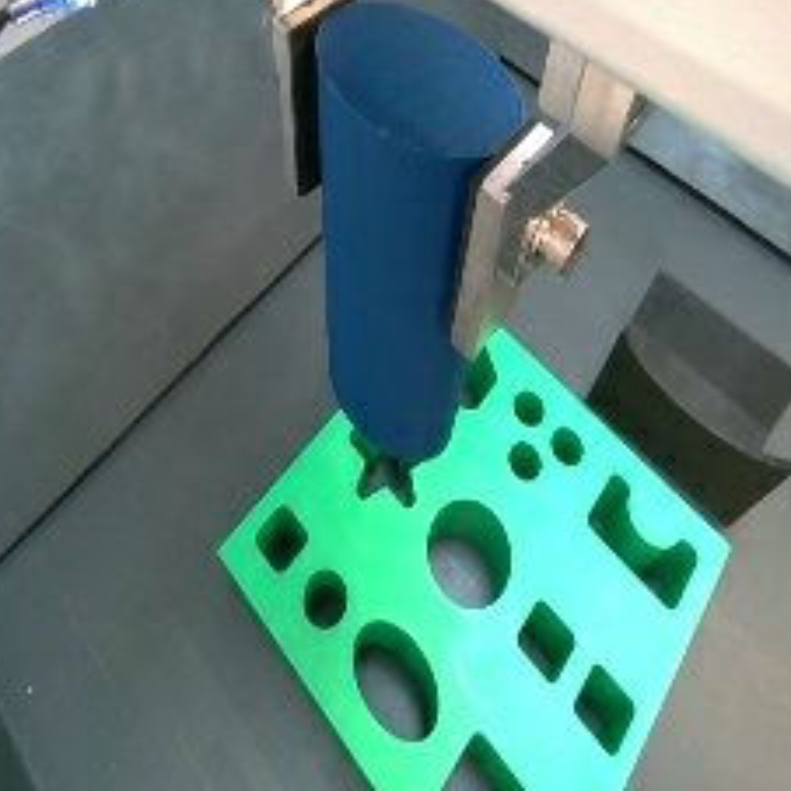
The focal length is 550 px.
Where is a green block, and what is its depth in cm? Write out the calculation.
Location: (316, 568)
Edges: (343, 740), (625, 449)
Size in pixels = √((625 − 343)² + (740 − 449)²) = 405 px
Actual size ≈ 23.2 cm
Distance from the camera = focal length × actual size / size in pixels = 550 × 23.2 / 405 = 31.5 cm
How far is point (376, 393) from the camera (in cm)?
17.8
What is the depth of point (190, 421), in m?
0.434
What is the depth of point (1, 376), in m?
0.366
